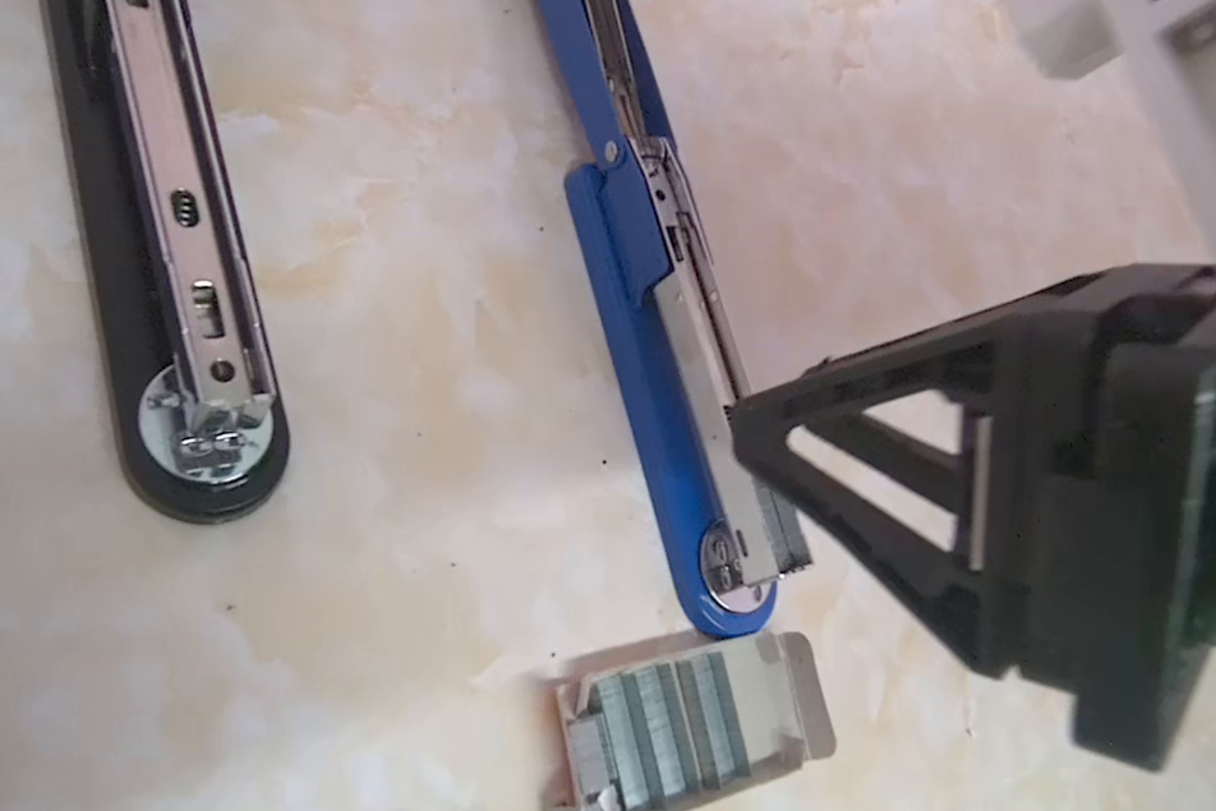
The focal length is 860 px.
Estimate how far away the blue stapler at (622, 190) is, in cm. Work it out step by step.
True size ≈ 3.9 cm
Opposite edges: (570, 206), (684, 172)
Size in the image = √((684 - 570)² + (206 - 172)²) = 119 px
Distance = focal length · true size / size in the image = 860 · 3.9 / 119 = 28.2 cm
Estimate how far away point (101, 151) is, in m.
0.20
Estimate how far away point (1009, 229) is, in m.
0.43
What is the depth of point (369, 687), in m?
0.21
